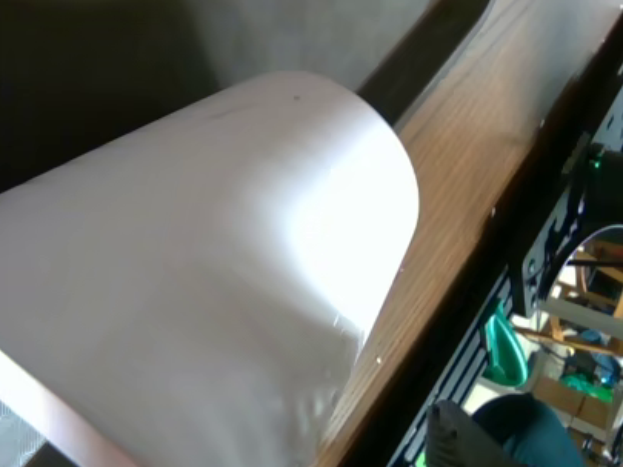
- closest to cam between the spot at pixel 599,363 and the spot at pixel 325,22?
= spot at pixel 325,22
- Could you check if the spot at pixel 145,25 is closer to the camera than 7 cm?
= nope
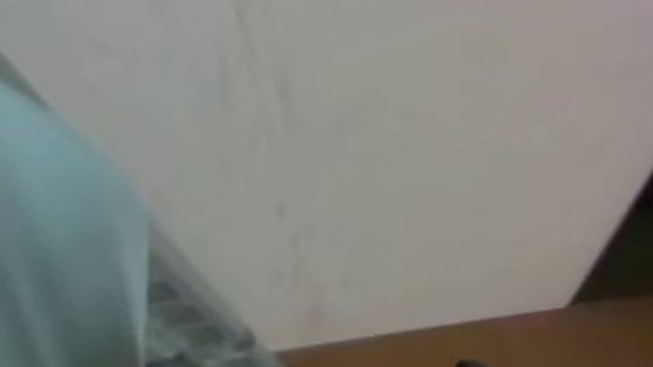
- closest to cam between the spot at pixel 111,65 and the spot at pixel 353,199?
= spot at pixel 111,65
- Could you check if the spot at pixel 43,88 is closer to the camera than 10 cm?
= nope
